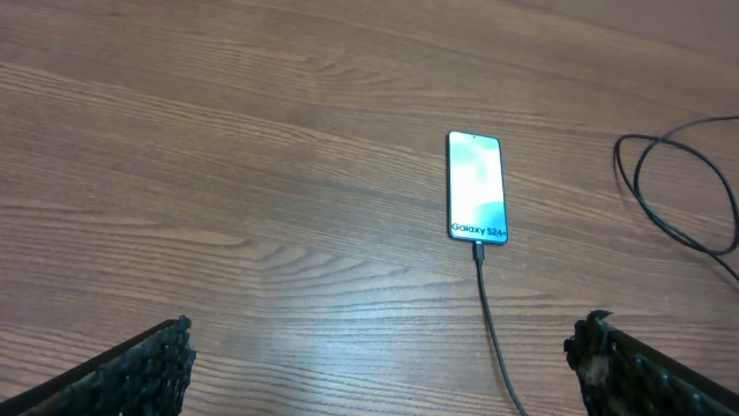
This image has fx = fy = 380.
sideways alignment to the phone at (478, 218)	right by 5 in
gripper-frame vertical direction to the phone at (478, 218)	down
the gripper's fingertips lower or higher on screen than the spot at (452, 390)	higher
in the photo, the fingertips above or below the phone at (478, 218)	below
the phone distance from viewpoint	18 in
